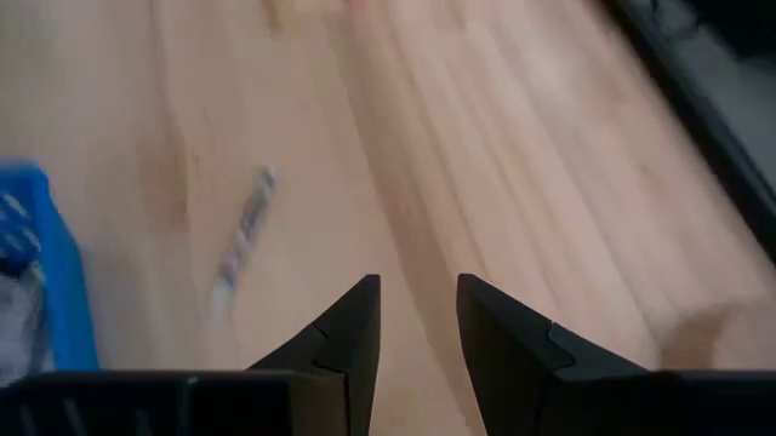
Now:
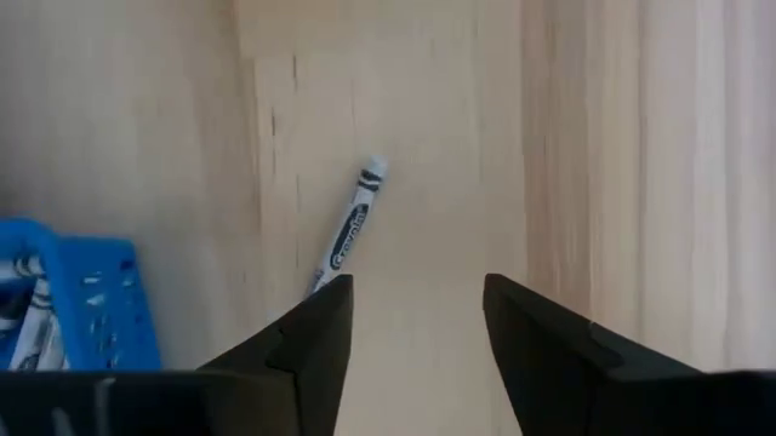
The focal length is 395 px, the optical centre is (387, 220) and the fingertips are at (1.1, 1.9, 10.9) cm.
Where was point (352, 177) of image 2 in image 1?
[255, 176]
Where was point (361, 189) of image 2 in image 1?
[262, 185]
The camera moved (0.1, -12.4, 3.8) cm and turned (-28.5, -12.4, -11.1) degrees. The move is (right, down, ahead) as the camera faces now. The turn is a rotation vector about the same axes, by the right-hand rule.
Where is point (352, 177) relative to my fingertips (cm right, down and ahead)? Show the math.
Match in image 1: (255, 176)
Lens distortion: small
Corrected for the turn = (255, 176) rotated by (28.5, 12.4, 11.1) degrees = (362, -69)
Parallax in y = -69 - 177 = -246 px
Pixels from centre = -69 - 220 = -289 px
Depth = (focal length · move down - pixels from centre · move ahead) / parallax = (395 · (-12.4) - (-289) · 3.8) / (-246) = (-4898 - (-1098.2)) / (-246) = -3799.8 / (-246) = 15.4 cm
Right of the camera = (x - centre x) · depth / focal length = (352 - 387) · 15.4 / 395 = -1.4 cm
Down from the camera = (y - centre y) · depth / focal length = (177 - 220) · 15.4 / 395 = -1.7 cm
From the fingertips = (right, down, depth) - fingertips = (-1.4, -1.7, 15.4) - (1.1, 1.9, 10.9) = (-2.5, -3.6, 4.5) cm
Between the fingers? no
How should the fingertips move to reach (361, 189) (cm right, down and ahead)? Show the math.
Match in image 1: (262, 185)
Lens distortion: small
Corrected for the turn = (262, 185) rotated by (28.5, 12.4, 11.1) degrees = (369, -55)
Parallax in y = -55 - 189 = -244 px
Pixels from centre = -55 - 220 = -275 px
Depth = (focal length · move down - pixels from centre · move ahead) / parallax = (395 · (-12.4) - (-275) · 3.8) / (-244) = (-4898 - (-1045)) / (-244) = -3853 / (-244) = 15.8 cm
Right of the camera = (x - centre x) · depth / focal length = (361 - 387) · 15.8 / 395 = -1.0 cm
Down from the camera = (y - centre y) · depth / focal length = (189 - 220) · 15.8 / 395 = -1.2 cm
From the fingertips = (right, down, depth) - fingertips = (-1.0, -1.2, 15.8) - (1.1, 1.9, 10.9) = (-2.1, -3.1, 4.9) cm
Between the fingers? no
